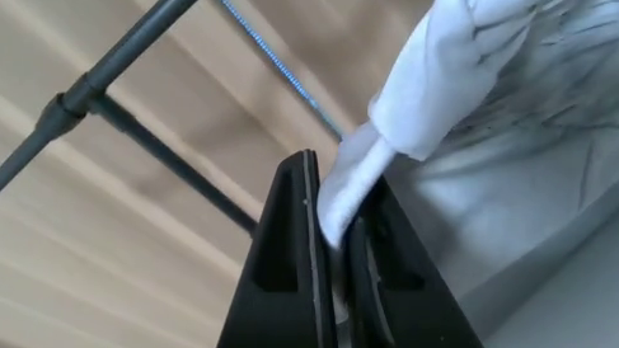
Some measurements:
distance camera pixel x=254, y=156
[millimeters] That's 744 millimetres.
Determine the distance from pixel x=254, y=156 to pixel x=195, y=296. [millimeters] Around 500 millimetres.
How much is the distance from pixel x=55, y=10 to pixel x=178, y=57? [millimeters] Roughly 166 millimetres in a straight line.
